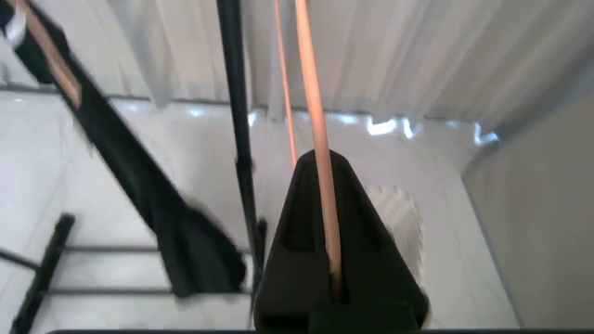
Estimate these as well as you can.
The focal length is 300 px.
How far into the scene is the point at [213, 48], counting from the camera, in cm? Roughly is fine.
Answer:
123
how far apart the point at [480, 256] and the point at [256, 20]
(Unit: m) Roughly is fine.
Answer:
1.22
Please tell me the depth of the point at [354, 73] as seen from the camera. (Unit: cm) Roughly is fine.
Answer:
128
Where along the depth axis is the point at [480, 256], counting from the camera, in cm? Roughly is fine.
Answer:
117
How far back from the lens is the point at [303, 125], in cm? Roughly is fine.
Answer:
142
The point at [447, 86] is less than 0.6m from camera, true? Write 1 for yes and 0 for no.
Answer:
0
